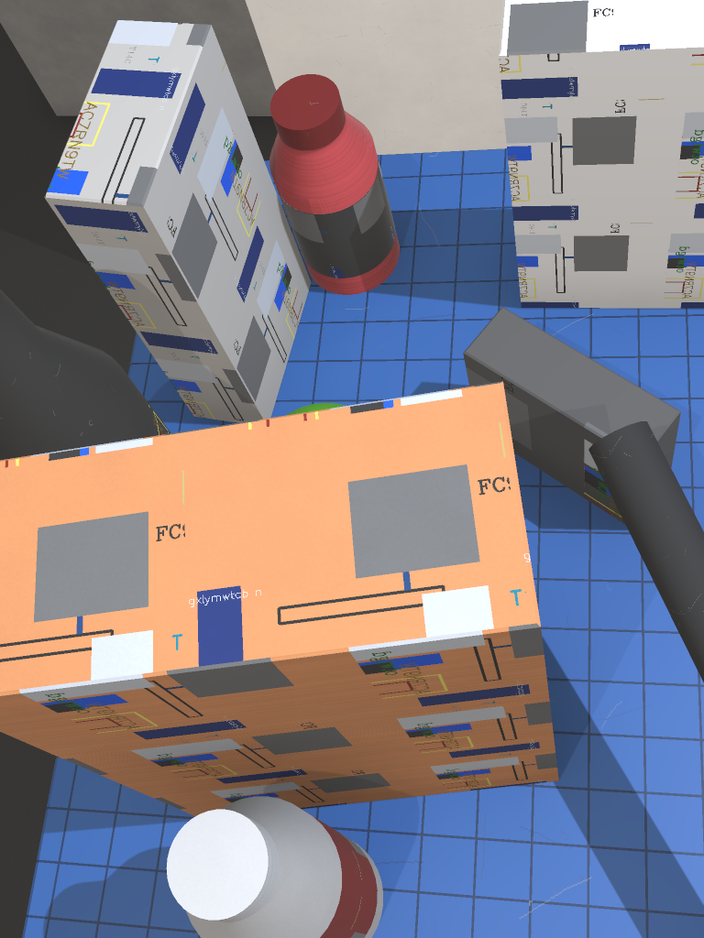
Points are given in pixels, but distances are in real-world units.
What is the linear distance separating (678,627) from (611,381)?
0.373 ft

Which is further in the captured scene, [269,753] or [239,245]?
[239,245]

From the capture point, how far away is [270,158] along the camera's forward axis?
0.51 metres

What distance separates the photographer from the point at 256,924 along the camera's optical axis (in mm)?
337

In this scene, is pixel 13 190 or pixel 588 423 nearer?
pixel 588 423

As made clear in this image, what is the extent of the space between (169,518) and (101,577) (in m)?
0.02

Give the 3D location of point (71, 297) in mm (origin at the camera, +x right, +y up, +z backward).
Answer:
(-354, 217, -1435)

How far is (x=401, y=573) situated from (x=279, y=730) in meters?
0.09

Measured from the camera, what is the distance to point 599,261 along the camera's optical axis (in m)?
0.50

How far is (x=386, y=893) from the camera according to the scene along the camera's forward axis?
0.45 metres

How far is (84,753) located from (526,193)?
0.28 metres

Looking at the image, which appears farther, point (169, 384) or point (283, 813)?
point (169, 384)

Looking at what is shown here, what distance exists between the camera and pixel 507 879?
0.44 meters

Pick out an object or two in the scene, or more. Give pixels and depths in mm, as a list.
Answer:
- bottle (272, 875): 326 mm

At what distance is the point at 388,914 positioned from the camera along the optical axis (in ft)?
1.46

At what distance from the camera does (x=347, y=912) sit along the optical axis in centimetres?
38.5

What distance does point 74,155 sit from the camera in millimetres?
404

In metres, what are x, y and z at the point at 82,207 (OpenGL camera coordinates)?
(-0.095, 0.092, -0.400)
